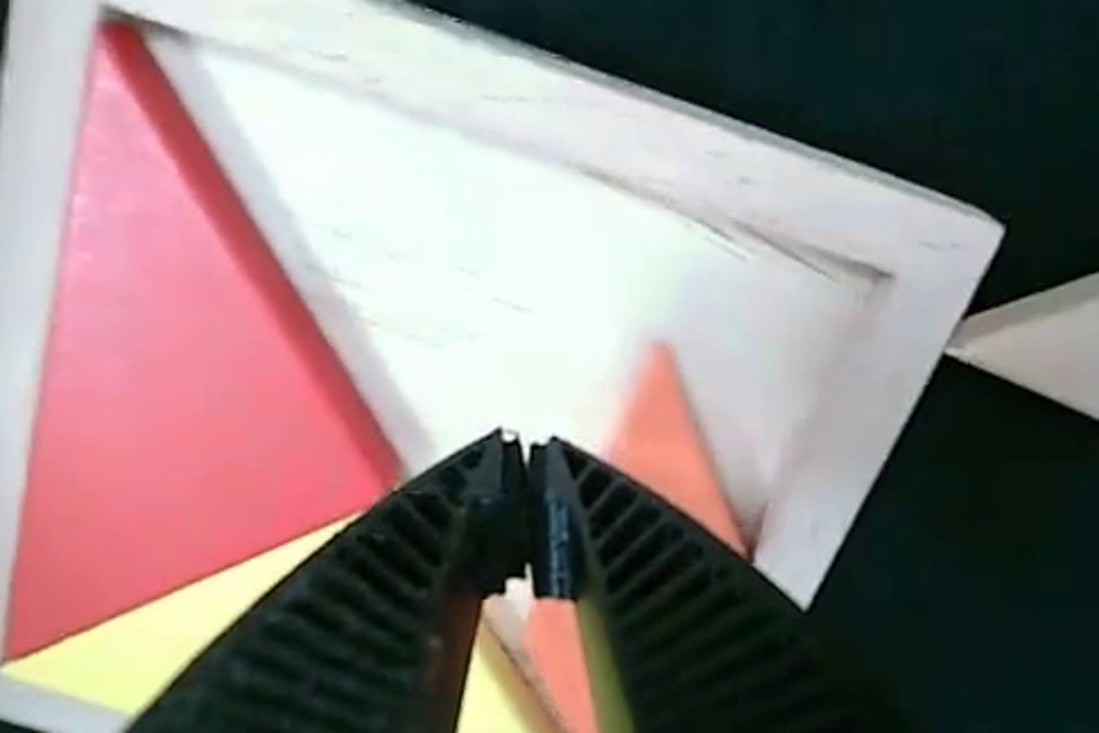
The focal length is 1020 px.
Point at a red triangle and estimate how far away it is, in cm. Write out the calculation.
Position in the image: (177, 372)
Endpoints: (49, 339), (349, 380)
Apparent size = √((349 - 49)² + (380 - 339)²) = 303 px
True size ≈ 4.1 cm
Depth = focal length × true size / apparent size = 1020 × 4.1 / 303 = 13.8 cm
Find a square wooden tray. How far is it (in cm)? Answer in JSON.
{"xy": [516, 105], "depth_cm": 12.7}
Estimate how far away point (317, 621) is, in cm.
9.7
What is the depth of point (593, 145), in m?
0.128
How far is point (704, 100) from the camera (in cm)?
12.7
